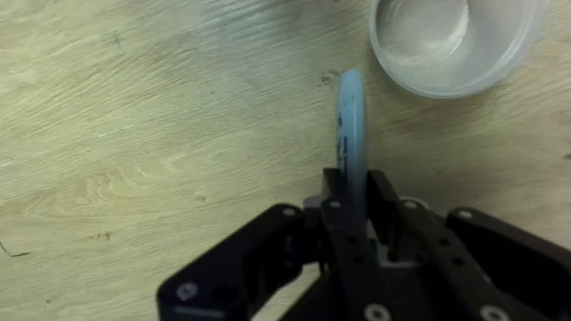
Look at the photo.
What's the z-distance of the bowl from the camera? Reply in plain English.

From the look of it, the bowl is 10.4 in from the camera.

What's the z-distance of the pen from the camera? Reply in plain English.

From the look of it, the pen is 6.3 in from the camera.

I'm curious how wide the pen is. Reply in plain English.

Width-wise, the pen comes in at 0.6 in.

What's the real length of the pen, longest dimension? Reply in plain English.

Judging from the image, the pen is about 2.6 in long.

